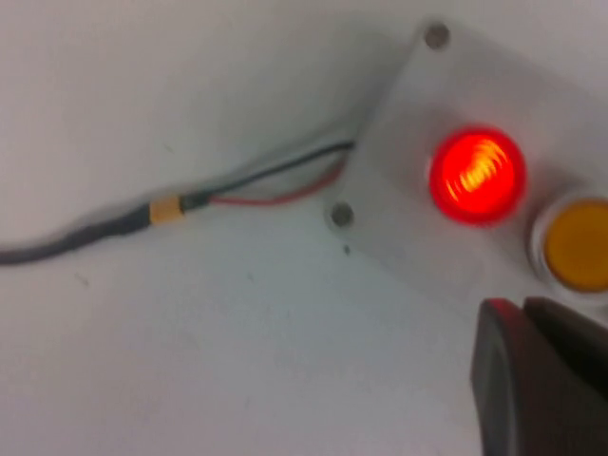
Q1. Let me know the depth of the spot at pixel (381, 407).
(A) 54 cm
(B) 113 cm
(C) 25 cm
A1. C

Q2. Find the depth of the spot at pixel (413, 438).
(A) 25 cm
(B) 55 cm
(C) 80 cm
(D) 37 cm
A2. A

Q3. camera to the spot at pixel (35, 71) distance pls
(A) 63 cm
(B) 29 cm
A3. B

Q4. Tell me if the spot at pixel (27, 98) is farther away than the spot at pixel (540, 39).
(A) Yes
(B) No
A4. A

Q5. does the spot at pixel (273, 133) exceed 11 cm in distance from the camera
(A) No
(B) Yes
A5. B

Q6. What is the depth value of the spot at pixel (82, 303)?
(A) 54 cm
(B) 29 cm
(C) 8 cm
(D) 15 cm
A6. B

